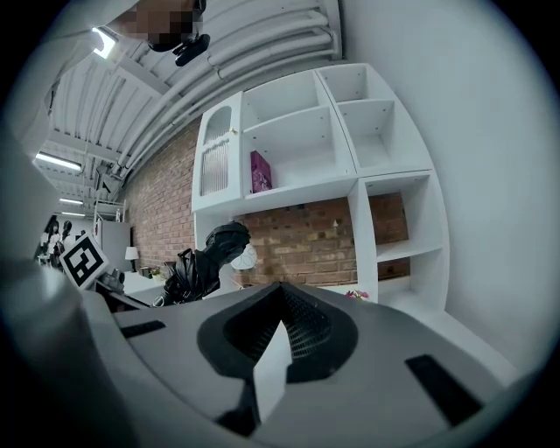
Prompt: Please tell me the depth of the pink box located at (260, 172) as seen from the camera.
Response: 59.4 centimeters.

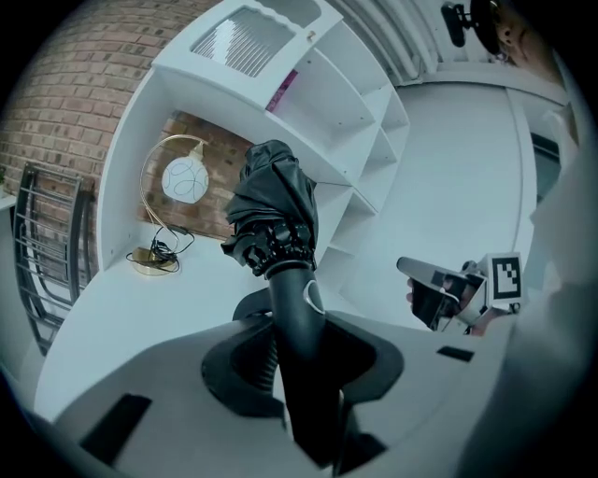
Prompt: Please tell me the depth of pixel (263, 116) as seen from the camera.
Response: 28.1 centimeters.

